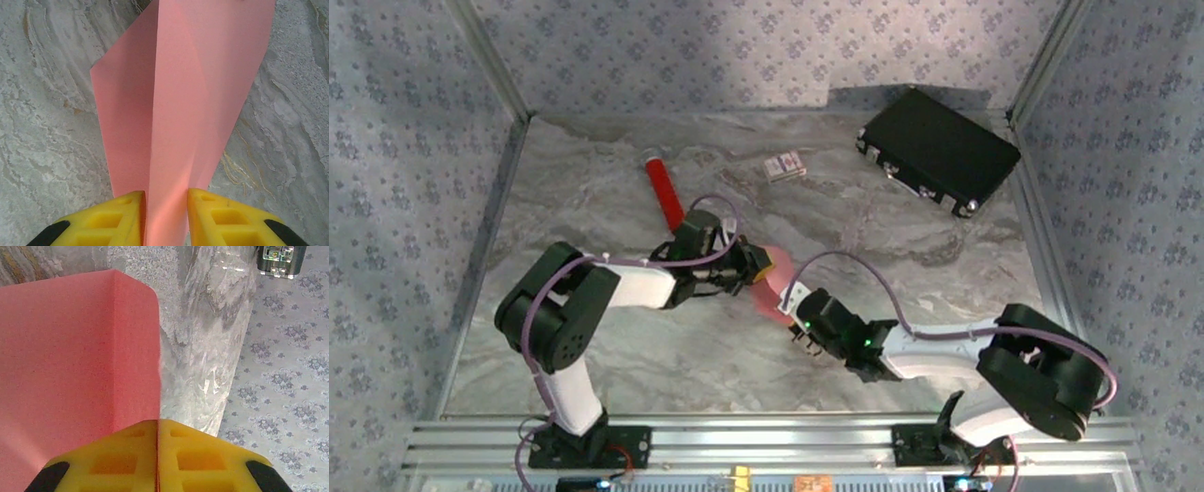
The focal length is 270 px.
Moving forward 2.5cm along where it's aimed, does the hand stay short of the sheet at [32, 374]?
No
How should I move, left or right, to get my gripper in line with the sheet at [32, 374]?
Left
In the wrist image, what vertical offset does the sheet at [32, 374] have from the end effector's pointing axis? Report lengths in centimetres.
Up: 1.5cm
